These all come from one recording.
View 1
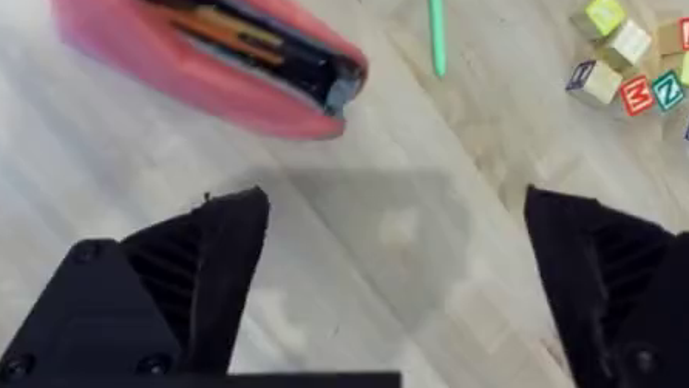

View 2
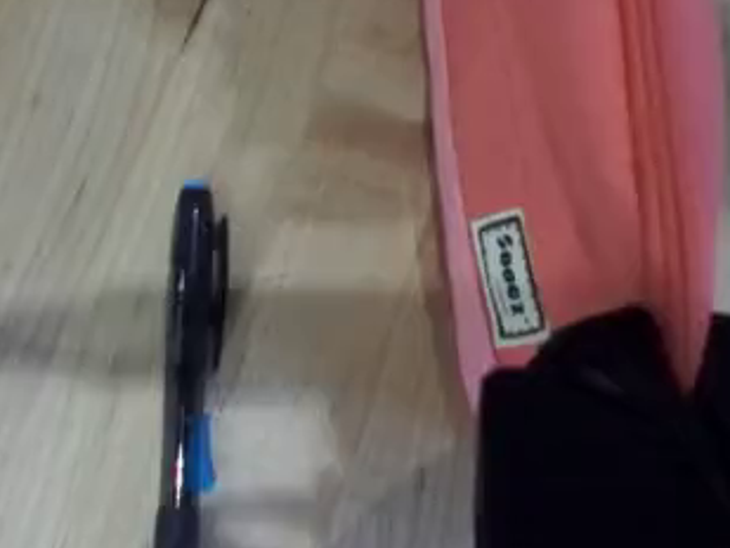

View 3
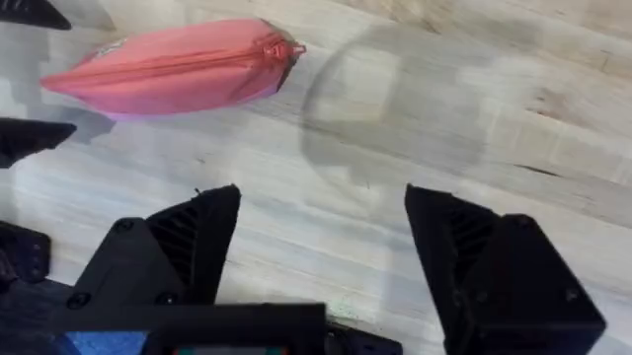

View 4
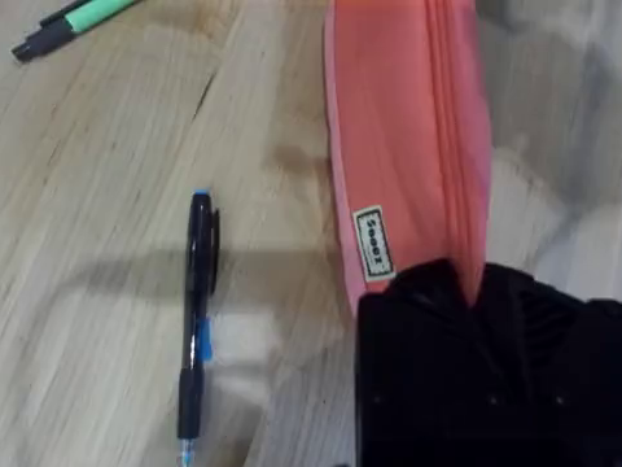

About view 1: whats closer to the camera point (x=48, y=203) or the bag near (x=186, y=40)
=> bag near (x=186, y=40)
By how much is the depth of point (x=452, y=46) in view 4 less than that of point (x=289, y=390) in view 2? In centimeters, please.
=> 7.7
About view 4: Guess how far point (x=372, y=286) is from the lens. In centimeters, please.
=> 21.3
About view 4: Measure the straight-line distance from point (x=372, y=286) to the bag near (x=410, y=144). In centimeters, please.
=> 6.5
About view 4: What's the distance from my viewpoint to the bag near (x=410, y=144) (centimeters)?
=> 19.5
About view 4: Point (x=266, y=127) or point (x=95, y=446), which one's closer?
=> point (x=95, y=446)
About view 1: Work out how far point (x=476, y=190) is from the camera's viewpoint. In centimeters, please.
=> 49.4
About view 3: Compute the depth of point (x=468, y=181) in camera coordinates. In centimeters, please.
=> 41.5
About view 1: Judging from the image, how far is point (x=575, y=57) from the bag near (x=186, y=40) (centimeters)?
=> 33.9
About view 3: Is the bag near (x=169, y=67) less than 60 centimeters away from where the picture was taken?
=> yes
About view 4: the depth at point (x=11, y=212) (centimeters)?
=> 26.0
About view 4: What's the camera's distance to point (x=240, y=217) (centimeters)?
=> 27.3
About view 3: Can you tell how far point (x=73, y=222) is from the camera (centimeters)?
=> 47.8
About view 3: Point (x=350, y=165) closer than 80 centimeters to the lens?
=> yes
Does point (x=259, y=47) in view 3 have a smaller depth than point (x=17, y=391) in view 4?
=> no
